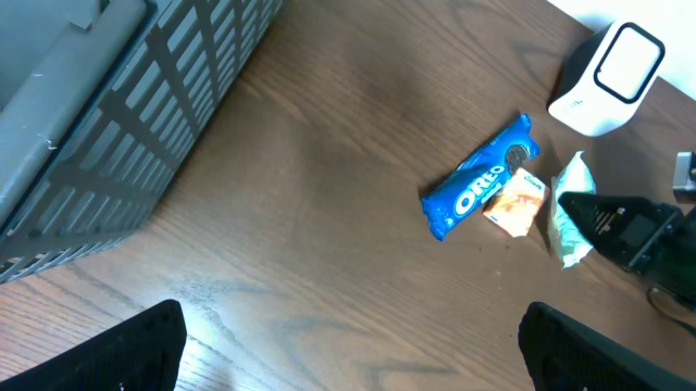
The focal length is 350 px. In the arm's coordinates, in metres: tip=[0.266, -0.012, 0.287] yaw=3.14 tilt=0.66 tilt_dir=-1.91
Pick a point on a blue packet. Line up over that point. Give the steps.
Blue packet: pixel (484, 172)
Going straight down, the gripper lands at: (279, 269)
Offset right in the picture ≈ 0.229 m
Offset up in the picture ≈ 0.113 m
Picture right, in the arm's axes = (cos(yaw), sin(yaw)) = (cos(3.14), sin(3.14)) = (-1.000, 0.002)
Picture up, in the arm's axes = (-sin(yaw), cos(yaw)) = (-0.002, -1.000)
Move = offset right × picture right + offset up × picture up = 0.229 × (-1.000, 0.002) + 0.113 × (-0.002, -1.000) = (-0.229, -0.113) m
Goal = tip + move = (0.266, -0.012) + (-0.229, -0.113) = (0.037, -0.125) m
Length of the move = √((-0.229)² + (-0.113)²) = 0.255 m
Lined up already (within 0.02 m)? 0.255 ≥ 0.02, so no
